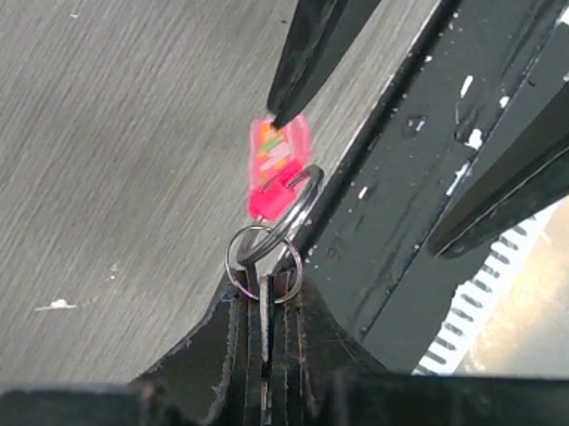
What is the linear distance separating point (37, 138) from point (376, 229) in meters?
0.206

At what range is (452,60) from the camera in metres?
0.353

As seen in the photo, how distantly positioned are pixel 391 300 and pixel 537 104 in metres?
0.153

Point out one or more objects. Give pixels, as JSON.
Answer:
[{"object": "wire rings", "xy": [265, 247]}, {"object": "keyring", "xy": [278, 166]}]

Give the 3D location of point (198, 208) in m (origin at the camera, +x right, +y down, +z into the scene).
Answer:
(-0.051, -0.003, 0.347)

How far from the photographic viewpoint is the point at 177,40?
1.085 feet

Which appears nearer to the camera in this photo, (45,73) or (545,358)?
(45,73)

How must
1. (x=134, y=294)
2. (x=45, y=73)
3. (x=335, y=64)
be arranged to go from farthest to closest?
(x=134, y=294), (x=45, y=73), (x=335, y=64)

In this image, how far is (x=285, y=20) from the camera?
337mm

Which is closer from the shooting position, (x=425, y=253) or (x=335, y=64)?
(x=335, y=64)

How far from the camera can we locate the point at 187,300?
1.163 ft

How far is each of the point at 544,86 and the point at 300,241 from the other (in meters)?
0.180

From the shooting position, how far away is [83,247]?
0.341 m

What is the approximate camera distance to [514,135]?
0.364 metres

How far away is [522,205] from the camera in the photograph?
0.112 metres

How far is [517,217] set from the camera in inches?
4.49

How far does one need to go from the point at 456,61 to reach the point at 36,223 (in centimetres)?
26.7

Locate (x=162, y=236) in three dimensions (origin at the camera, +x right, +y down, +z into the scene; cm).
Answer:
(-7.2, 1.4, 34.6)
